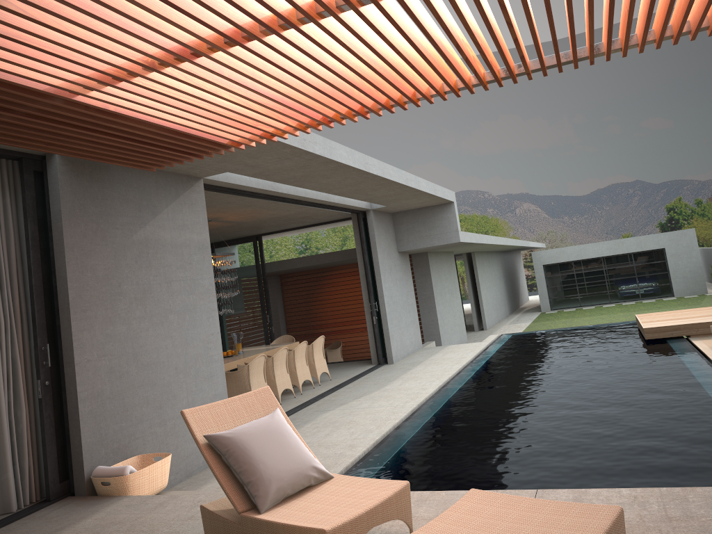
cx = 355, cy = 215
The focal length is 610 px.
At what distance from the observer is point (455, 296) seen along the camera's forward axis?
19.1 m

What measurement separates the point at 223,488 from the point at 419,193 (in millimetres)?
8764

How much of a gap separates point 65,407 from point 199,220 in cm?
264

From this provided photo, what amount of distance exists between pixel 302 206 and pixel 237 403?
7.35 meters

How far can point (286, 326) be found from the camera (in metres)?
18.7

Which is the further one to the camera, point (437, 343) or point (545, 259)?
point (545, 259)

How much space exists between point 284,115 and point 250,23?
5.10 ft

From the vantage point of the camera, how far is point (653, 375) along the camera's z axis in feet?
26.7

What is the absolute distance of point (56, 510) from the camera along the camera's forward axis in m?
4.85

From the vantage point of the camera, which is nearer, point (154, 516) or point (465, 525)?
point (465, 525)

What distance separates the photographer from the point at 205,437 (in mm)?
3587

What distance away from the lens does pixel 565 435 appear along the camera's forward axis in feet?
19.6

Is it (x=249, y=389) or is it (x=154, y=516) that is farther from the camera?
(x=249, y=389)

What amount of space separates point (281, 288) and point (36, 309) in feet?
45.0

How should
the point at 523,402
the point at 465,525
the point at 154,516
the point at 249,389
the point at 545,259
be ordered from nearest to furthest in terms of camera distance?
the point at 465,525, the point at 154,516, the point at 523,402, the point at 249,389, the point at 545,259

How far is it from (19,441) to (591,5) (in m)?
5.38

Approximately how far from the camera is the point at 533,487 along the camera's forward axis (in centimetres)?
473

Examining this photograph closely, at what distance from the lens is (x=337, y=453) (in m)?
6.47

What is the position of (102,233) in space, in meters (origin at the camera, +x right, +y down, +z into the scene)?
(-2.40, 0.18, 5.81)

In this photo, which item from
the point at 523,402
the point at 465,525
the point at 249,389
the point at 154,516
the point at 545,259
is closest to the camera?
the point at 465,525

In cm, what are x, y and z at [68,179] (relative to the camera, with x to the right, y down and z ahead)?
(-259, -33, 554)

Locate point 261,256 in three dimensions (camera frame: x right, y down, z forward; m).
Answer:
(-2.32, 1.01, 14.99)

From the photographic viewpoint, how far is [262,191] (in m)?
9.05
